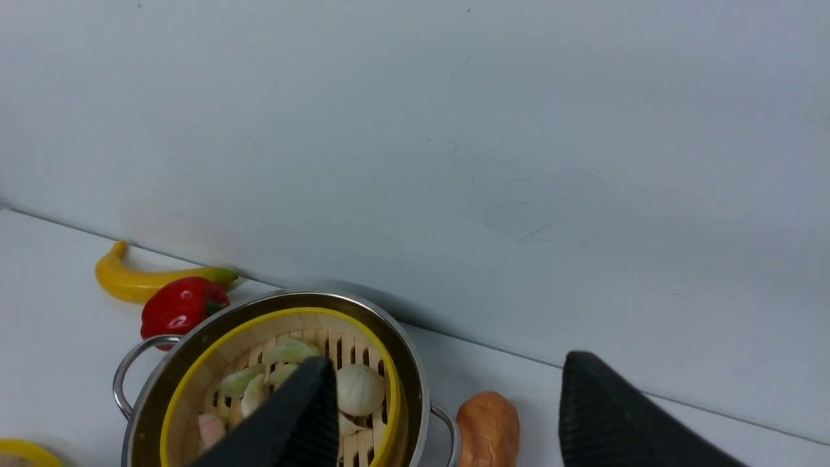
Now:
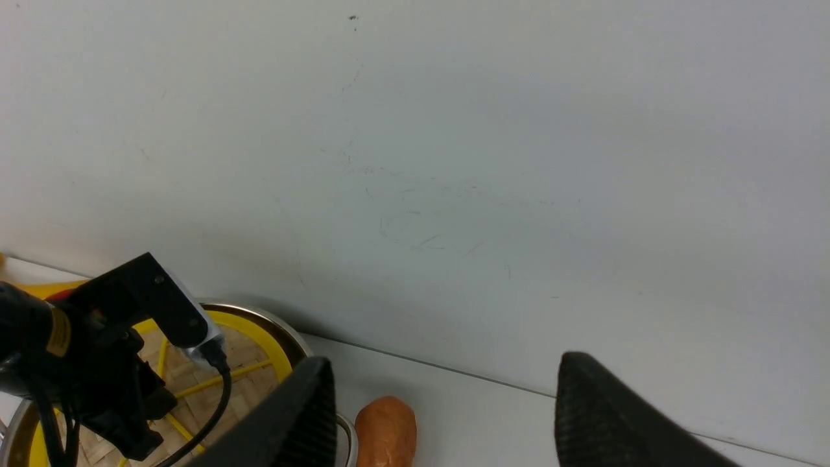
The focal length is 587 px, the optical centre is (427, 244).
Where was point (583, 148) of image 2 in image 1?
[718, 133]
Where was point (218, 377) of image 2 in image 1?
hidden
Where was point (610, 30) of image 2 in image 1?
out of view
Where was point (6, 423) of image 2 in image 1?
[132, 404]
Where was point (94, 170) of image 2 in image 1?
[207, 165]
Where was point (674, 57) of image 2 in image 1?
out of view
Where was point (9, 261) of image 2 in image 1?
[132, 249]
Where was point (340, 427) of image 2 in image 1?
[441, 420]
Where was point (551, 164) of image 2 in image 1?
[678, 151]
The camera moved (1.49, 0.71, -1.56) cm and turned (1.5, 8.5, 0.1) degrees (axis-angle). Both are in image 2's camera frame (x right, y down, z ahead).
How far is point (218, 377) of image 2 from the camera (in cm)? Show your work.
Match in image 1: hidden, so can't triangulate
Depth ≈ 52.0 cm
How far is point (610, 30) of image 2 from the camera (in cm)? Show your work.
Match in image 1: out of view, so can't triangulate
Depth ≈ 33.3 cm
